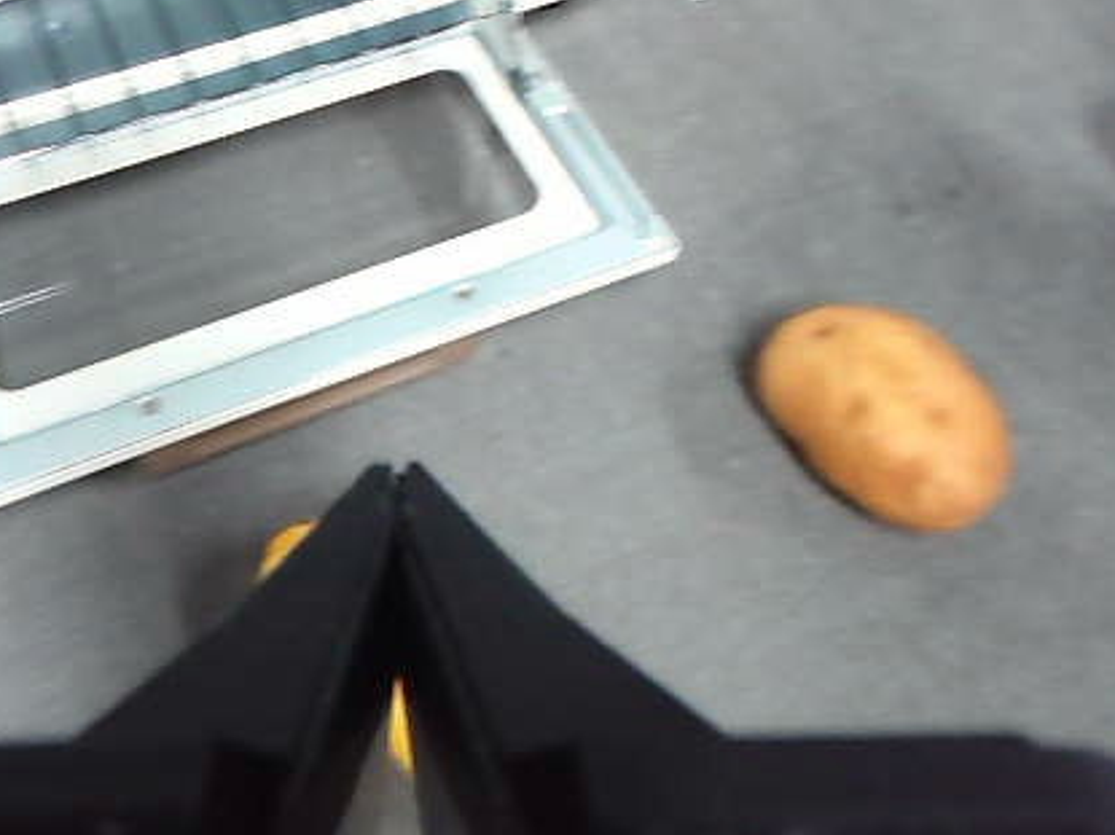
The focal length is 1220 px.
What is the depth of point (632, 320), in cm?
50.4
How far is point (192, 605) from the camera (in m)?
0.436
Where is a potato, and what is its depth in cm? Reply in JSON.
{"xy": [871, 393], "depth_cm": 42.2}
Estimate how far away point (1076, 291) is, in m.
0.513
